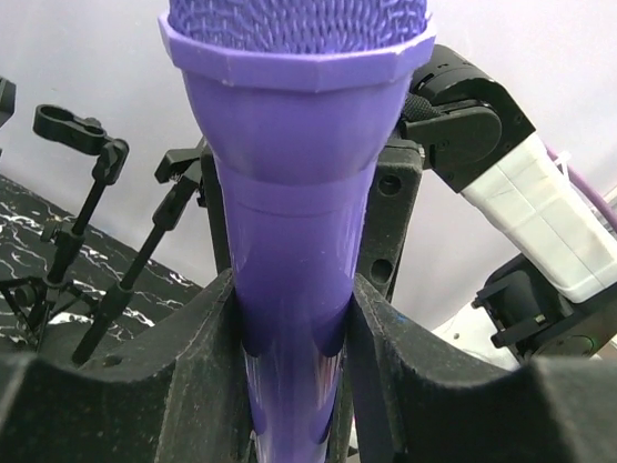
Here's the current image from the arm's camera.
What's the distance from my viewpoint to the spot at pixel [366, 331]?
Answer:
9.7 cm from the camera.
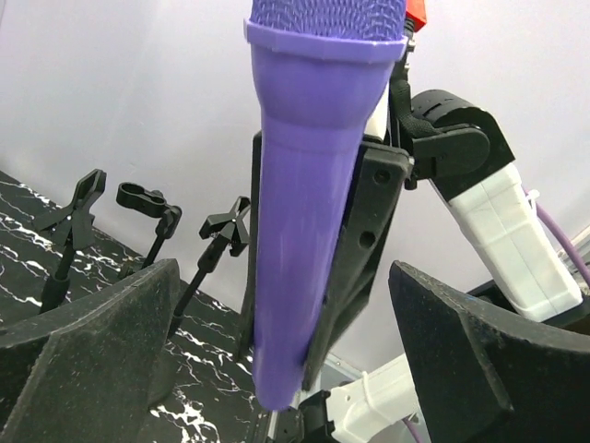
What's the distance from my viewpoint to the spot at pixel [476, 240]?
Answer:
30.8 cm from the camera.
